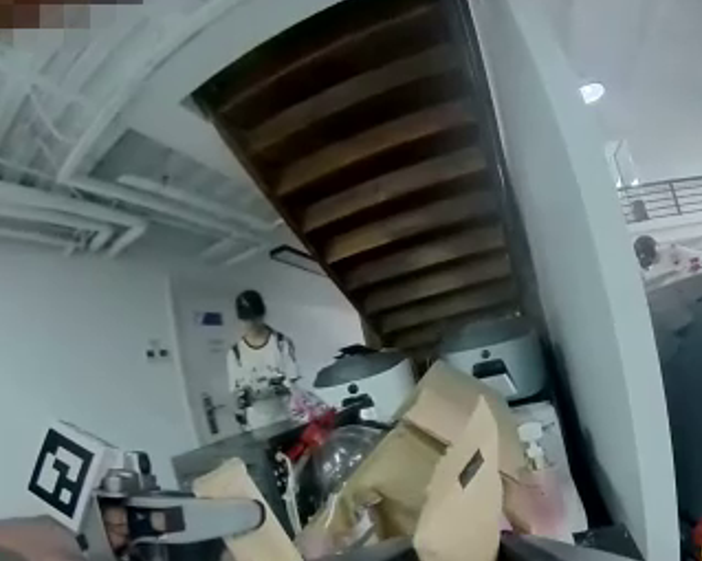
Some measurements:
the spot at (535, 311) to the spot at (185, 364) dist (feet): 9.1
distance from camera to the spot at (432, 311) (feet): 8.6
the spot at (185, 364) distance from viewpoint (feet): 8.7
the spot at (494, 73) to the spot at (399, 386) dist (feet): 5.9
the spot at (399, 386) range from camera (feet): 5.4
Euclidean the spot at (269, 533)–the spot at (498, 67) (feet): 6.4
